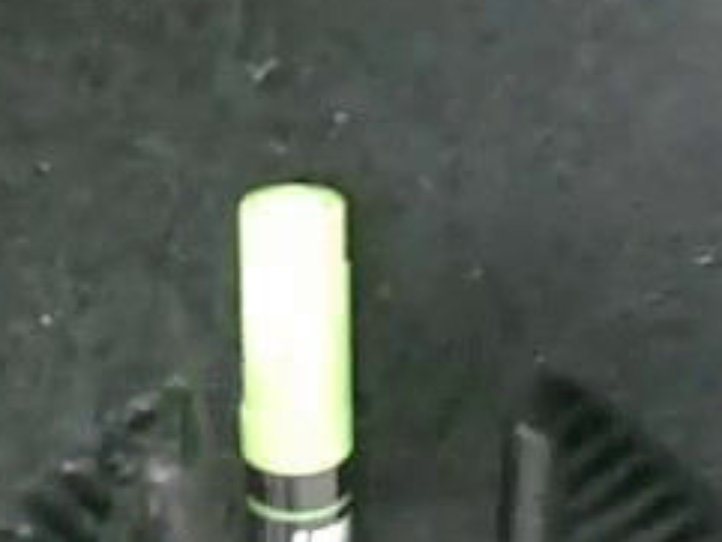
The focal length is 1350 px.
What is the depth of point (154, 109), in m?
0.12
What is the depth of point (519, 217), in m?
0.12
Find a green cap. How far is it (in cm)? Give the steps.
Position in the image: (295, 309)
Opposite edges: (295, 184), (295, 474)
Apparent span = 474 - 184 = 290 px
Real span ≈ 2.7 cm
Distance from the camera = focal length · real span / apparent span = 1350 · 2.7 / 290 = 12.6 cm
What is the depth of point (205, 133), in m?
0.12
